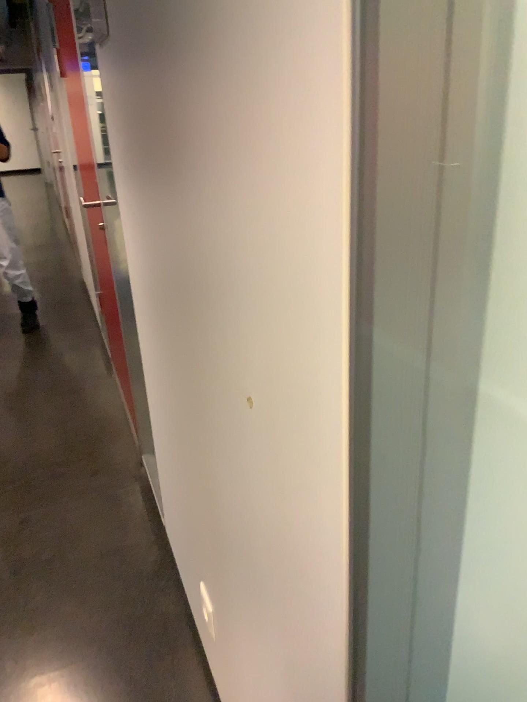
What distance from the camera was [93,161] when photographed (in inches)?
75.6

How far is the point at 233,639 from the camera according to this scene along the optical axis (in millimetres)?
1038

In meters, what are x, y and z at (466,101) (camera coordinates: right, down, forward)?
(0.12, -0.15, 0.35)

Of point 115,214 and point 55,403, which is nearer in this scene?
point 115,214

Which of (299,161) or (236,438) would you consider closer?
(299,161)

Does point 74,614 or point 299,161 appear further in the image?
point 74,614

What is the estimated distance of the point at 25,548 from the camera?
6.52ft

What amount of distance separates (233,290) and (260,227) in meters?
0.13

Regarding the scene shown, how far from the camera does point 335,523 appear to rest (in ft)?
1.50

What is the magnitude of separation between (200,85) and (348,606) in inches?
20.4

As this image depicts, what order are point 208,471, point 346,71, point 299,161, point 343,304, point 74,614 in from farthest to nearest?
point 74,614
point 208,471
point 299,161
point 343,304
point 346,71

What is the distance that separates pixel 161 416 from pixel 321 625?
2.78 ft

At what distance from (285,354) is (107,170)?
164 cm

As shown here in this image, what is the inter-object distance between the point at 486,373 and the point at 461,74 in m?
0.20

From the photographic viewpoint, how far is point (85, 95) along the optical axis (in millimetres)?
1842

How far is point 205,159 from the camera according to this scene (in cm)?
64

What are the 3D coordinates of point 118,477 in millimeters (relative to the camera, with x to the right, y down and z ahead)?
(-577, 536, 2350)

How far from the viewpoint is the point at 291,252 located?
1.48 ft

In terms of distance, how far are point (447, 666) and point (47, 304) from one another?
434cm

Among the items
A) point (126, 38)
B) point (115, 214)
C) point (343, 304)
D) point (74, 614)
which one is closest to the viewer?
point (343, 304)

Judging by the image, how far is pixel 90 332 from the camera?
3.89 meters

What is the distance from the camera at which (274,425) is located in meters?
0.57

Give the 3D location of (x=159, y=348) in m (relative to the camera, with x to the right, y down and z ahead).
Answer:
(-0.22, 0.01, 1.25)
